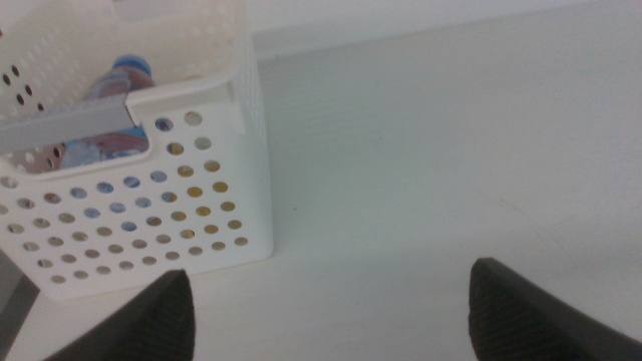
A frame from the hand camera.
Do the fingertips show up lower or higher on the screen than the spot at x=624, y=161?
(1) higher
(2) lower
2
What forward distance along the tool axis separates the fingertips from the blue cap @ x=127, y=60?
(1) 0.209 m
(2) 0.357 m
2
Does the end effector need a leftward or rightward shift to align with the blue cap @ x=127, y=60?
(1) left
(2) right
1
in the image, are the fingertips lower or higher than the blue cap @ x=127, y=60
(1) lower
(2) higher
1
